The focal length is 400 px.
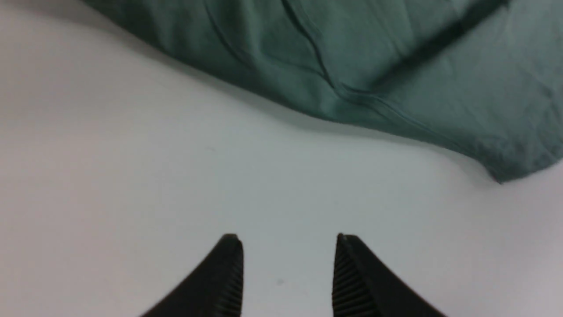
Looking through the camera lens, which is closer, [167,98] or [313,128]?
[167,98]

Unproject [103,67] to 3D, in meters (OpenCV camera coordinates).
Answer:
(-0.084, -0.045, 0.186)

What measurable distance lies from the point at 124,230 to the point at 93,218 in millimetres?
15

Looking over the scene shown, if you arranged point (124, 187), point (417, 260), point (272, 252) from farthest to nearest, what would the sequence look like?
1. point (417, 260)
2. point (272, 252)
3. point (124, 187)

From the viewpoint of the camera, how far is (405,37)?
285 mm

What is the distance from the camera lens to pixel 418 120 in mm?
287

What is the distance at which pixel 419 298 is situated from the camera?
8.1cm

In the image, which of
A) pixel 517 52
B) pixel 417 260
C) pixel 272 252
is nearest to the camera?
pixel 272 252

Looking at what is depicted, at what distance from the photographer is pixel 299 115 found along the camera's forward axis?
24.1 cm

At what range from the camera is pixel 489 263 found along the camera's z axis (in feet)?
1.079

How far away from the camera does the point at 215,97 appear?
8.39 inches

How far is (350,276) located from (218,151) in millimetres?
133

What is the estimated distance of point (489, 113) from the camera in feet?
1.080

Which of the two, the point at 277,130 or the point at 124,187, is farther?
the point at 277,130

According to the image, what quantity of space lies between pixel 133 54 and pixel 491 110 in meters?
0.281

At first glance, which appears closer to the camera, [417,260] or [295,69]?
[295,69]

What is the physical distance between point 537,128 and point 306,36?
0.251m

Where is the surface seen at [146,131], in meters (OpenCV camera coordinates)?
(-0.067, -0.016, 0.195)

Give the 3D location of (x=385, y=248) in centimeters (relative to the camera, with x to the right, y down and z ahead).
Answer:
(7.1, 5.9, 27.5)

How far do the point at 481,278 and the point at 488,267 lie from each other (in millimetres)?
12

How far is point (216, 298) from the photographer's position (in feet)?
0.261

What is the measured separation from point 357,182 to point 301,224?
0.165 feet

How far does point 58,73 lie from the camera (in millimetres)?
178
